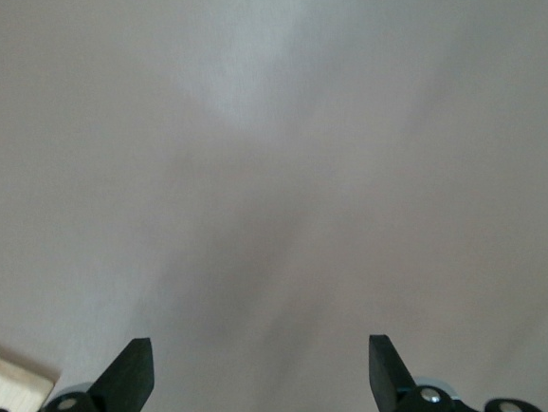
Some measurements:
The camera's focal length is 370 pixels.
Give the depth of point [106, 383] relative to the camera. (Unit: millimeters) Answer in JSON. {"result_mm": 117}
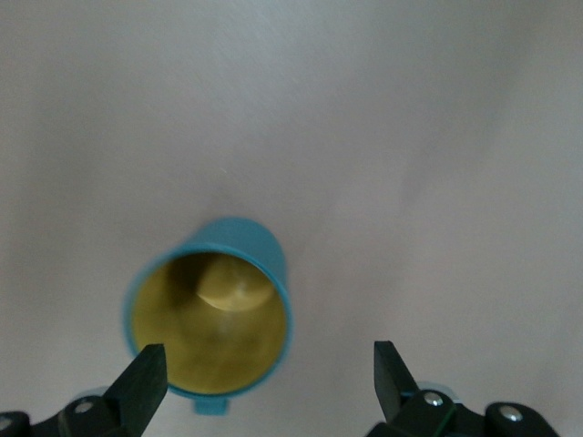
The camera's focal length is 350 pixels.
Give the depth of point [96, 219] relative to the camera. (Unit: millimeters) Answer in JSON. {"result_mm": 252}
